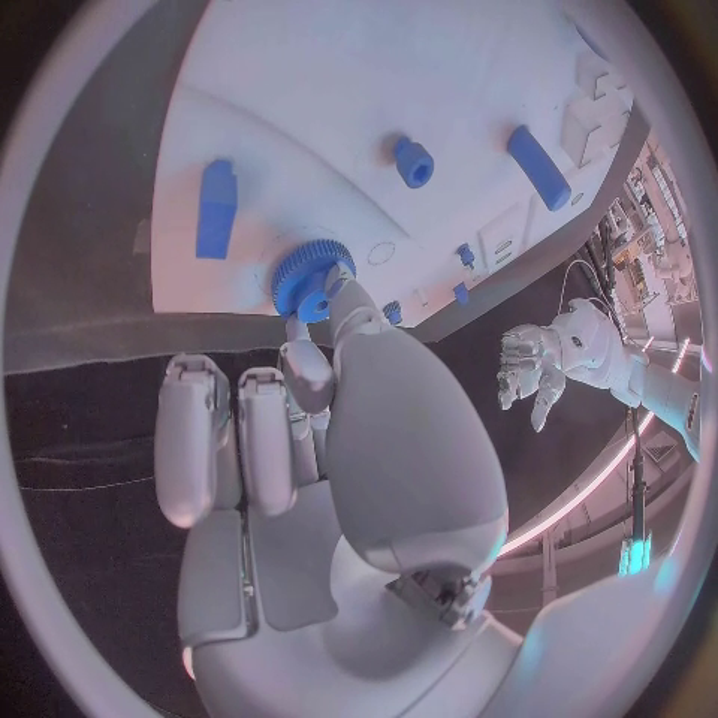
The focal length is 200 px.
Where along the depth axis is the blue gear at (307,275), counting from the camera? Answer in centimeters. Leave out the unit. 11.7
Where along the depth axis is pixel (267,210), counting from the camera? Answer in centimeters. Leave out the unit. 8.0
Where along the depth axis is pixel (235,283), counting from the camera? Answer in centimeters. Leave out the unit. 11.2
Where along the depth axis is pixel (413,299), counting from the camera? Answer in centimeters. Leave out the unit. 25.6
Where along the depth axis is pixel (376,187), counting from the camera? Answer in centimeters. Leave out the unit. 7.9
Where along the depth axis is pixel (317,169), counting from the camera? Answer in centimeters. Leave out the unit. 7.3
